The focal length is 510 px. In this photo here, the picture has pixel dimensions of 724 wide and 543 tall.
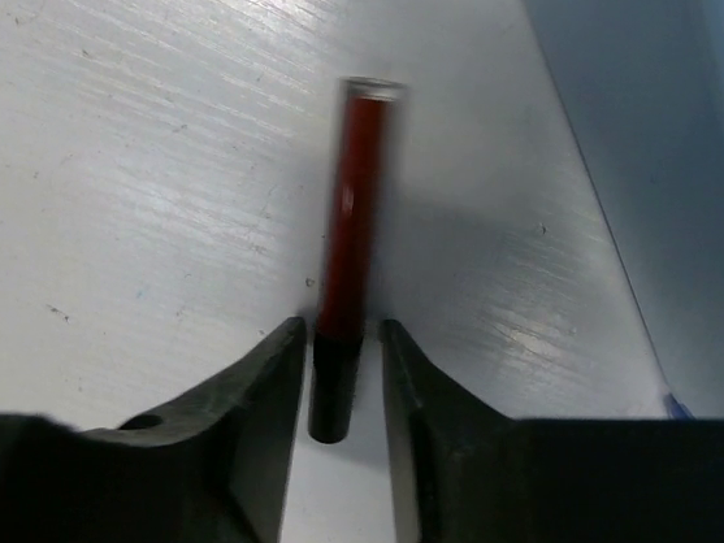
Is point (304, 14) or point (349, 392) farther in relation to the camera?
point (349, 392)

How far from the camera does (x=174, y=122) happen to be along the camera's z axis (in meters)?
0.125

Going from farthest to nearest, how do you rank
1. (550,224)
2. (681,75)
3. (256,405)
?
1. (550,224)
2. (681,75)
3. (256,405)

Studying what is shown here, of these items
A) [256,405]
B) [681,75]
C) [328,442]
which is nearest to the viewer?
[256,405]

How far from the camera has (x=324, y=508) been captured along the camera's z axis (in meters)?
0.185

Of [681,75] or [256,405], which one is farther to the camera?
[681,75]

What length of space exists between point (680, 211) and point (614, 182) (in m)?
0.019

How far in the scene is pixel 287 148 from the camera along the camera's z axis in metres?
0.127

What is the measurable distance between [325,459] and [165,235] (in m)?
0.091

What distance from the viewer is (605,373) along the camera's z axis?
6.06 inches

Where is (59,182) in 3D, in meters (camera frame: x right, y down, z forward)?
(-0.080, -0.023, 0.133)

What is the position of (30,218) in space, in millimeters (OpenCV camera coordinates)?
(-90, -14, 137)

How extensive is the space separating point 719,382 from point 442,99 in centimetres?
11.6

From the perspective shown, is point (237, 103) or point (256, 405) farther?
point (237, 103)

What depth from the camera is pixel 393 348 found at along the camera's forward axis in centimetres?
11.7

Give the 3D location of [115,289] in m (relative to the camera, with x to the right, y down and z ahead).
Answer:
(-0.071, 0.005, 0.146)

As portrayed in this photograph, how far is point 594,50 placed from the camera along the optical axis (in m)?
0.110

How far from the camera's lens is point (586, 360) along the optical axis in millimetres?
152

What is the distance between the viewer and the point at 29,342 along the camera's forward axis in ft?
0.512

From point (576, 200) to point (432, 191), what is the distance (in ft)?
0.122

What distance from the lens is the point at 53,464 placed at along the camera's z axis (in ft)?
0.112

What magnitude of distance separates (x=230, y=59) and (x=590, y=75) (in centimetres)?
8.2
